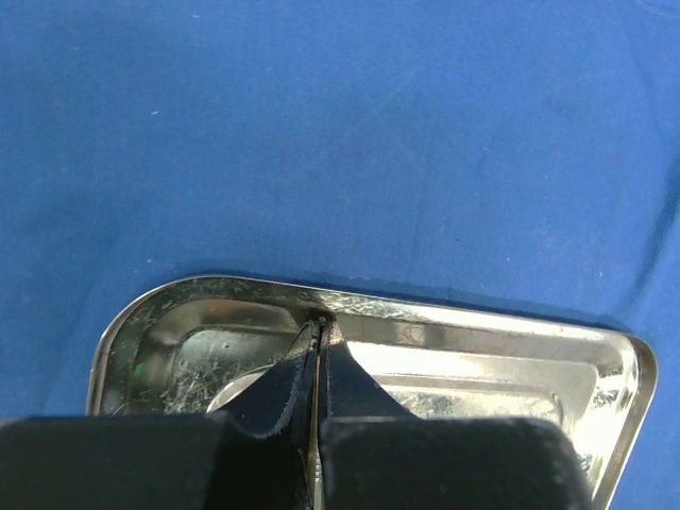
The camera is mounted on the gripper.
Estimate the true distance between the point at x=294, y=303 and the point at x=542, y=108.
Answer: Estimated: 11.7 cm.
Could you estimate how far the point at x=293, y=411 is from the camera?
Answer: About 7.4 cm from the camera.
What depth does the camera see the point at x=79, y=206 at?
Answer: Somewhere near 11.7 cm.
How far away does the point at x=294, y=303 sit from the point where this was shot?
Answer: Looks like 14.5 cm.
From this vantage point, how far off is the point at x=547, y=409?
Answer: It's roughly 19.7 cm from the lens.
Figure out whether the point at x=542, y=108 or the point at x=29, y=257 is nearer the camera.
Answer: The point at x=29, y=257 is nearer the lens.
i need the depth for the point at x=459, y=291
Answer: The camera is 16.4 cm from the point at x=459, y=291.
